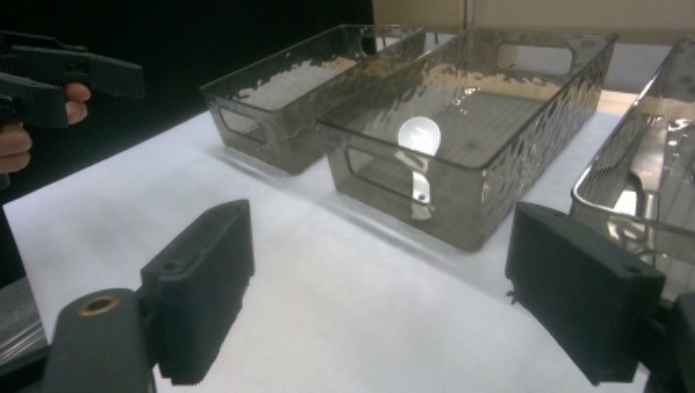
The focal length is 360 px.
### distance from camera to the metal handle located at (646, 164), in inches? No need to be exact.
12 inches

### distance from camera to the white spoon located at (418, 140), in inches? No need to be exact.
14 inches

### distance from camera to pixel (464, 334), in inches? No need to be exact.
8 inches

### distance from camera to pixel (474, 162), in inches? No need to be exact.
13 inches

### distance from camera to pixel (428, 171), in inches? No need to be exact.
9 inches

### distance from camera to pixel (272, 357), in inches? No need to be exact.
9 inches

